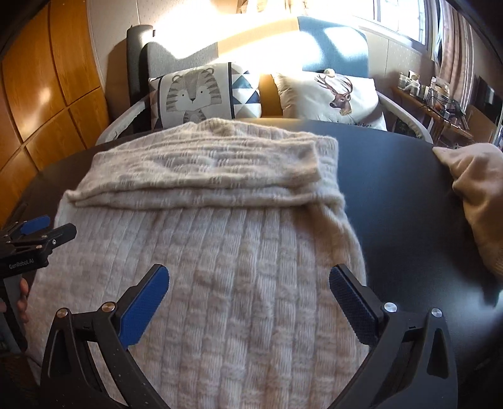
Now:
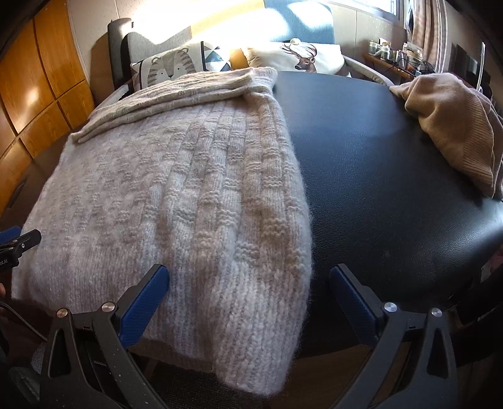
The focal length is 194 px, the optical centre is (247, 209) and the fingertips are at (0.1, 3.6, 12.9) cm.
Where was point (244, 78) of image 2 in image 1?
[310, 171]
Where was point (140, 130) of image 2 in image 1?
[155, 243]
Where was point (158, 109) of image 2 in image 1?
[180, 203]
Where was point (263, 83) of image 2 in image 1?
[335, 185]
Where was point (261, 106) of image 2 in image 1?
[335, 236]
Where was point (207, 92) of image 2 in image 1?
[254, 189]
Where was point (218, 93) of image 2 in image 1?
[272, 197]
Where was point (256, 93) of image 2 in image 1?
[328, 210]
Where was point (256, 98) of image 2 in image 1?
[329, 220]
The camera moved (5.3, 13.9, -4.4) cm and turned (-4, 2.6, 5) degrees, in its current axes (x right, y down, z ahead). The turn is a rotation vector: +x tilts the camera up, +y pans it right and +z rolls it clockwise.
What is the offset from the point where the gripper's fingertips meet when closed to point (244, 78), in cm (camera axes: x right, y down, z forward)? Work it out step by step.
Same point in image 1: (310, 171)
Lens distortion: too large to triangulate
Depth by eye: about 24.2 cm
Right of the camera: about -0.5 cm
Down from the camera: about -19.7 cm
Offset = (right, down, depth) - fingertips = (-0.5, -19.7, 24.2) - (0.1, 3.6, 12.9) = (-0.6, -23.3, 11.3) cm
Between the fingers? no
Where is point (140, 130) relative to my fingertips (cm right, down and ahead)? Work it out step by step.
Same point in image 1: (155, 243)
Lens distortion: too large to triangulate
Depth by eye: about 22.6 cm
Right of the camera: about -15.1 cm
Down from the camera: about -11.1 cm
Offset = (right, down, depth) - fingertips = (-15.1, -11.1, 22.6) - (0.1, 3.6, 12.9) = (-15.2, -14.7, 9.7) cm
Between the fingers? no
